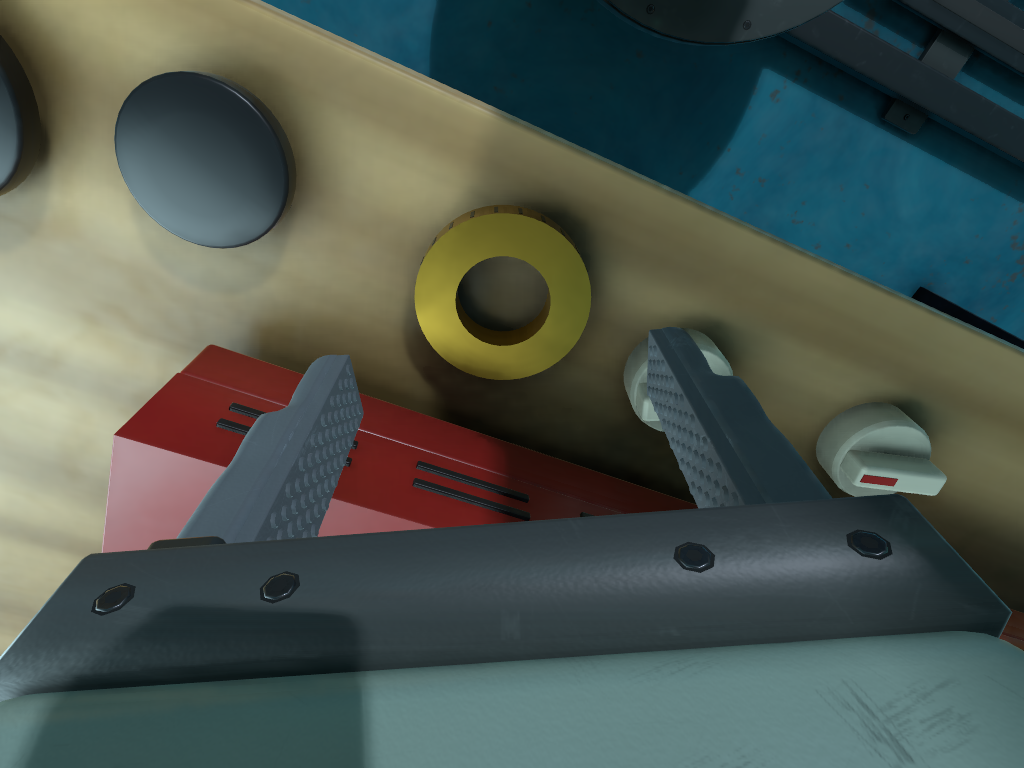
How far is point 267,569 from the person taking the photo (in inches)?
2.89

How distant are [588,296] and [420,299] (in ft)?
0.187

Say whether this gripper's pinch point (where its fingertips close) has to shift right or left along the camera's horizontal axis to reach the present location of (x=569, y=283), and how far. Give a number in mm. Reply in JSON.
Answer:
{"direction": "right", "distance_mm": 22}

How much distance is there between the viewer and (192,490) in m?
0.161

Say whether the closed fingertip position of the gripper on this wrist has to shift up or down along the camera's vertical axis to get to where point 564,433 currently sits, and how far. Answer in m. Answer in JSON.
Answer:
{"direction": "down", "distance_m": 0.024}

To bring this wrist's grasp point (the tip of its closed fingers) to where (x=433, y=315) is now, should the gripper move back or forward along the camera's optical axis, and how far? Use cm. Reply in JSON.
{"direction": "forward", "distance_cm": 3.5}

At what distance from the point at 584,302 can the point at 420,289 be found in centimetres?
5.6

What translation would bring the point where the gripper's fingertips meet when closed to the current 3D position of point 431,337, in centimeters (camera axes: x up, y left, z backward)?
(1.3, 2.5, -3.9)

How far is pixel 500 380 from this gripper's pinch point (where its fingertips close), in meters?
0.062

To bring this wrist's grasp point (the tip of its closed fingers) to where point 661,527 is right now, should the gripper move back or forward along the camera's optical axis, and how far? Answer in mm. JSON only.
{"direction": "back", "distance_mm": 90}

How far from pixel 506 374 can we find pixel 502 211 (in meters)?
0.058

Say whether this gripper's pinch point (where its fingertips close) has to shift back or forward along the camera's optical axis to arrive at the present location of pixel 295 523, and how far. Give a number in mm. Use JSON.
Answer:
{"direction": "back", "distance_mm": 49}

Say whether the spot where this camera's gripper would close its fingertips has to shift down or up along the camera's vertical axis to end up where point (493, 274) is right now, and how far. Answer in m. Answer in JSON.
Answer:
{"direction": "up", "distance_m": 0.036}

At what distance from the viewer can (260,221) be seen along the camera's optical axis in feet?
0.590

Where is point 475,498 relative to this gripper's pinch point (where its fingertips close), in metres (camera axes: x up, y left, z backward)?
(-0.040, 0.009, -0.022)

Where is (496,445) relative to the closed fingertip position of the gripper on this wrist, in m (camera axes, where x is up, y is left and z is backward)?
(-0.027, 0.003, -0.055)

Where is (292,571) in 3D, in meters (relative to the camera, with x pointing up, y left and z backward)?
(-0.024, 0.028, -0.073)

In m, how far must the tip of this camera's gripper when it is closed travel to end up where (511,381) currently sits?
0.063

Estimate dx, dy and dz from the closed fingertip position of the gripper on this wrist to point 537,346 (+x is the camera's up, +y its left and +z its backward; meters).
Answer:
(0.010, -0.012, -0.042)

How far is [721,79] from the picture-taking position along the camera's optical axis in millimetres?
818
